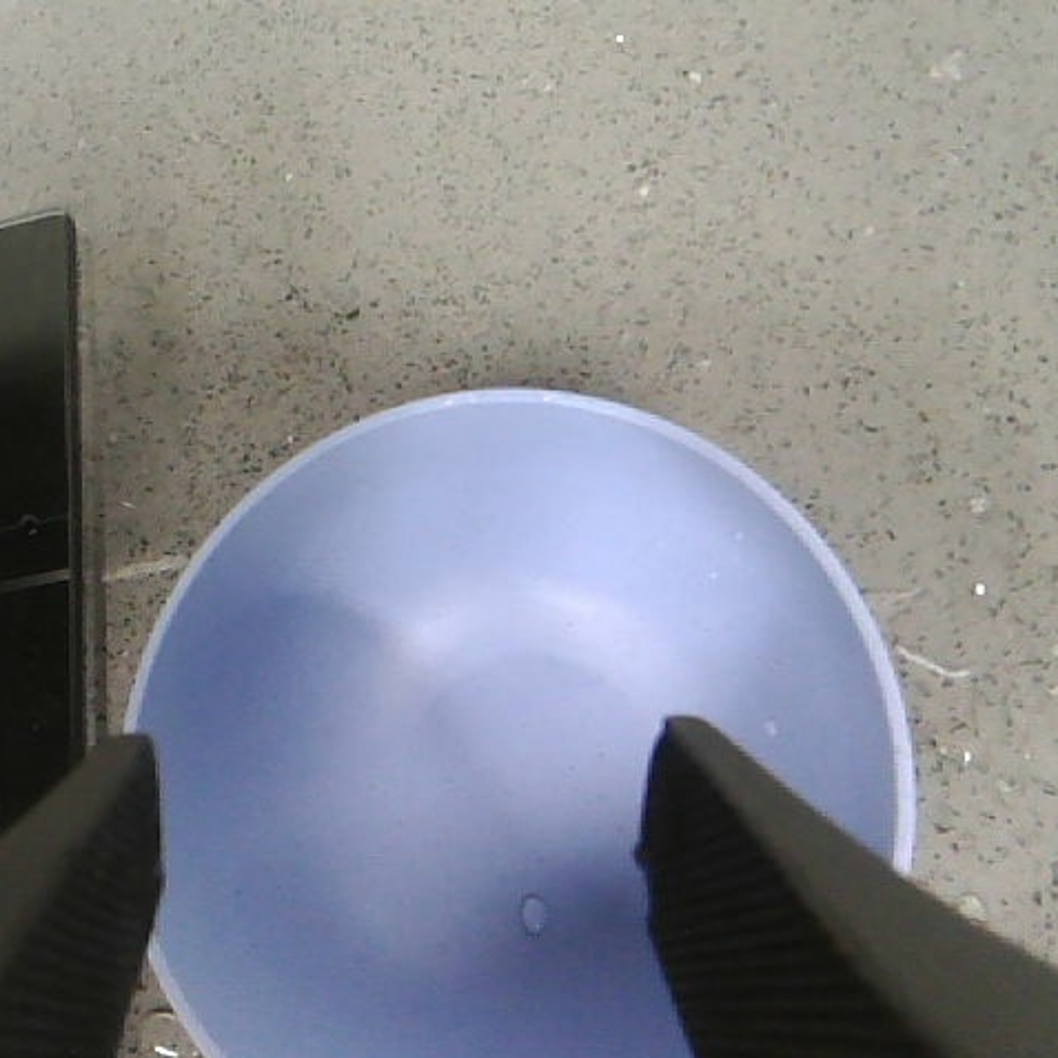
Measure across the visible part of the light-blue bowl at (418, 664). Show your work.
Real size ≈ 14.8 cm
Edges: (136, 727), (906, 727)
Size in the image = 906 − 136 = 770 px
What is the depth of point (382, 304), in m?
0.331
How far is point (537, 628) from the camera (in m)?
0.277
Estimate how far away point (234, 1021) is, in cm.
21.0
